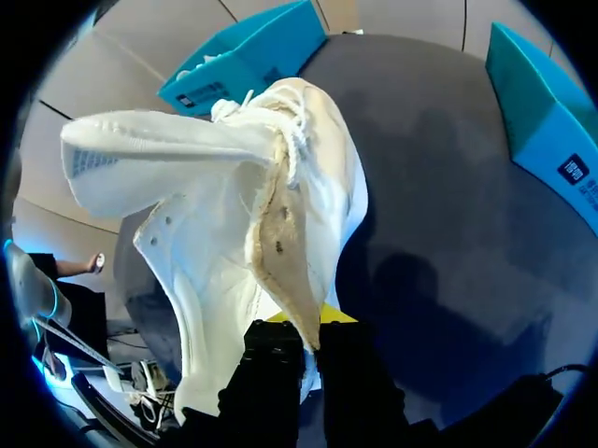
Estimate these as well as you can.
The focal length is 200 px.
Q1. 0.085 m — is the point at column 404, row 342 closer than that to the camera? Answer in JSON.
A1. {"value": false}

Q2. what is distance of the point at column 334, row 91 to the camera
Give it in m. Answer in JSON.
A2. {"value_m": 0.272}

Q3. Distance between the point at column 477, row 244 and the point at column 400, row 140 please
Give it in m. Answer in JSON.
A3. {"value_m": 0.161}

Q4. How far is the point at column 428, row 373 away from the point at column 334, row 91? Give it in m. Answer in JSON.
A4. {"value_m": 0.428}

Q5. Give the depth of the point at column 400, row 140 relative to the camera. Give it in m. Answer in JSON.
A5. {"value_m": 0.219}

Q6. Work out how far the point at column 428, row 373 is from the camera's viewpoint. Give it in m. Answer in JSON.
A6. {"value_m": 0.149}

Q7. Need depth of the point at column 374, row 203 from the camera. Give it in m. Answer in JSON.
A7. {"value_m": 0.215}

